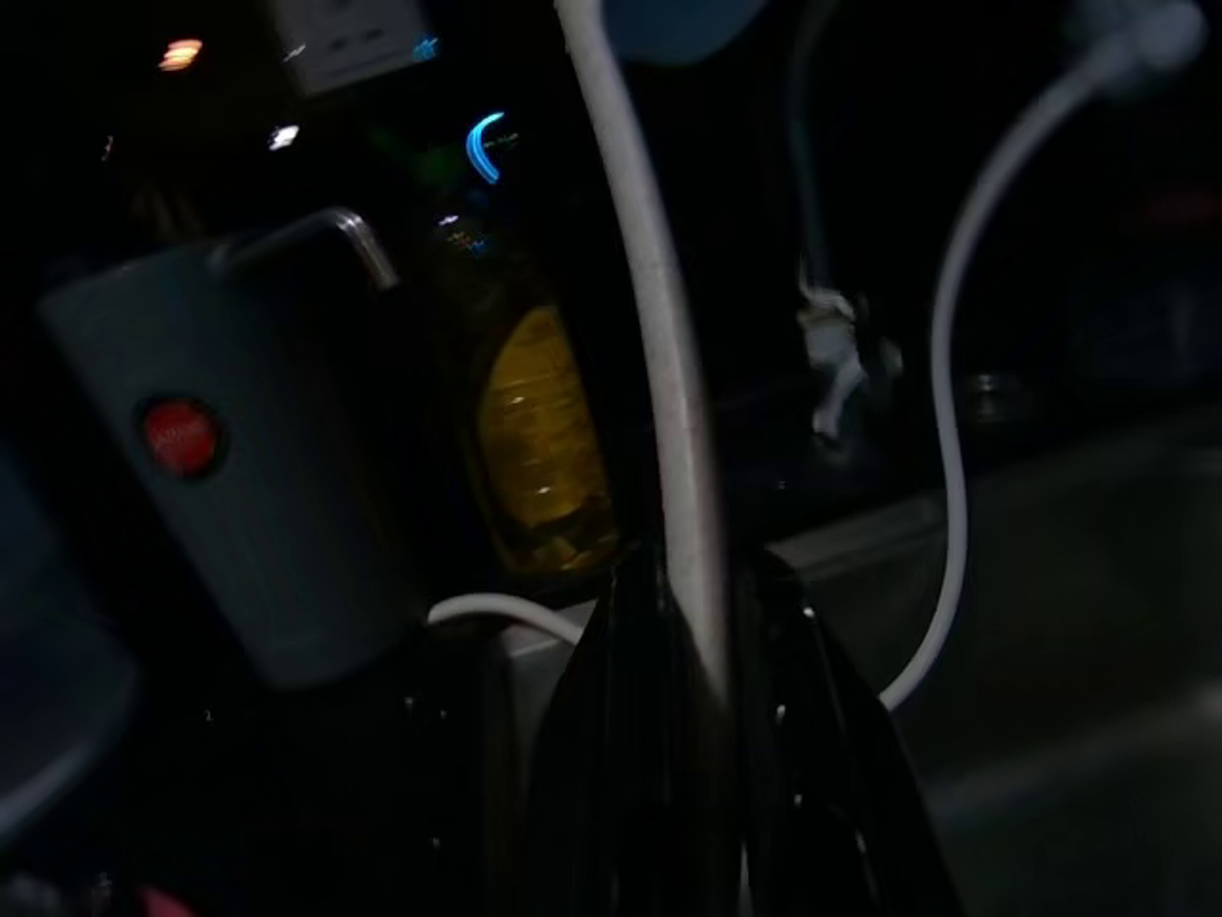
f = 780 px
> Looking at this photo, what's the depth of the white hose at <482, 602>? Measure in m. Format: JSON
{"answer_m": 0.44}
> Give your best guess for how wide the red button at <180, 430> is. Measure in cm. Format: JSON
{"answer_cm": 3}
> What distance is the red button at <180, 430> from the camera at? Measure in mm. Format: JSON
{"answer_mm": 353}
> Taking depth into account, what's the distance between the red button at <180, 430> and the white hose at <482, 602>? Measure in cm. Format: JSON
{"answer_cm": 18}
